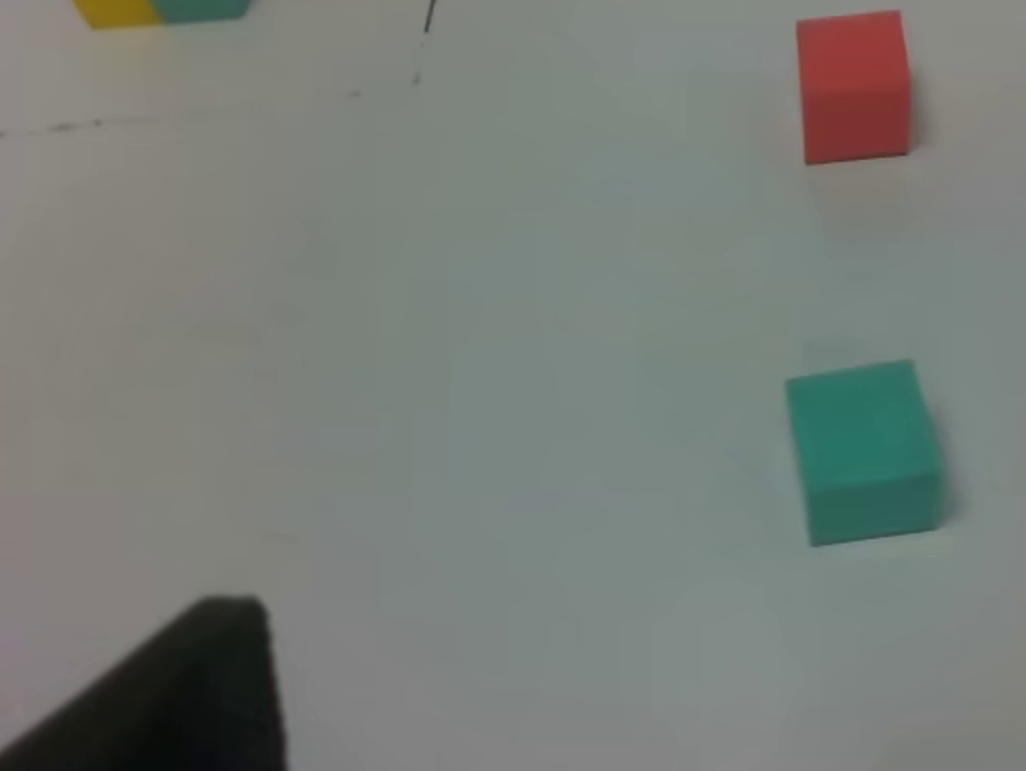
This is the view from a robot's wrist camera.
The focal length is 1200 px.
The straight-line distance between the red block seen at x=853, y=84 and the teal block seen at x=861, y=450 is 16 cm.
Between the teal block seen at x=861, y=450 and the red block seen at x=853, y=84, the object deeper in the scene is the red block.
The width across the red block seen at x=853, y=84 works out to 4 cm.
